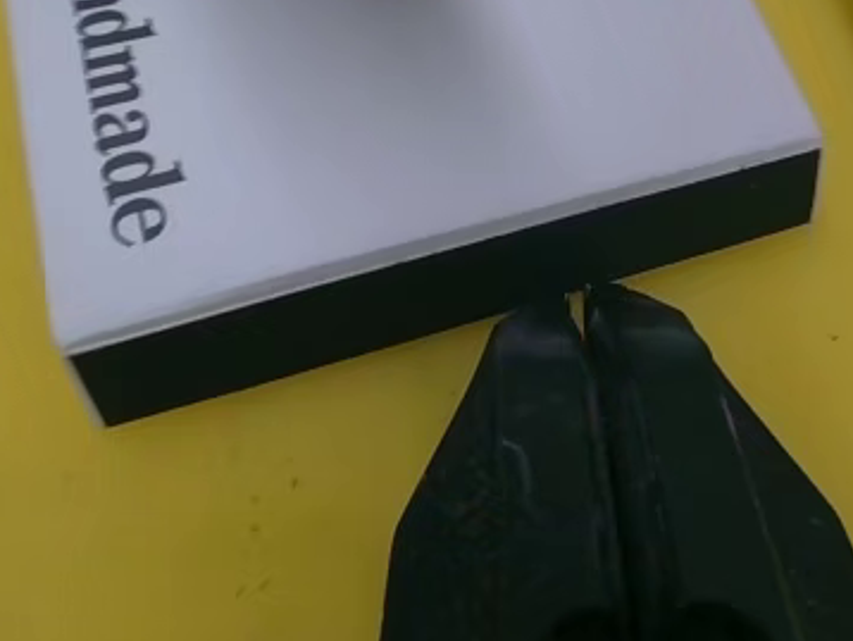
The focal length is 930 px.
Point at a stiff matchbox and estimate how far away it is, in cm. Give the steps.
Location: (377, 72)
Edges: (27, 148), (762, 25)
Apparent size = √((762 − 27)² + (148 − 25)²) = 745 px
True size ≈ 8.3 cm
Distance = focal length × true size ÷ apparent size = 930 × 8.3 ÷ 745 = 10.4 cm
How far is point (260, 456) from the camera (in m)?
0.10
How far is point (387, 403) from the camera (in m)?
0.10
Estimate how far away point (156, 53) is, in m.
0.10
